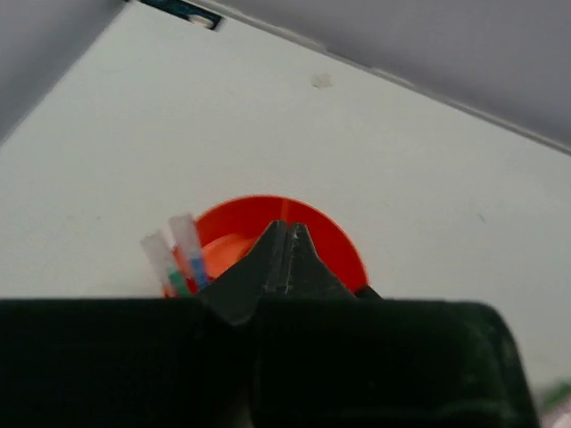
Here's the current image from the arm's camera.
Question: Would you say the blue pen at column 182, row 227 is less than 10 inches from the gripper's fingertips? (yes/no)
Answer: yes

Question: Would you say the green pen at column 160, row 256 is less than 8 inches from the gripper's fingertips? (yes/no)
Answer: yes

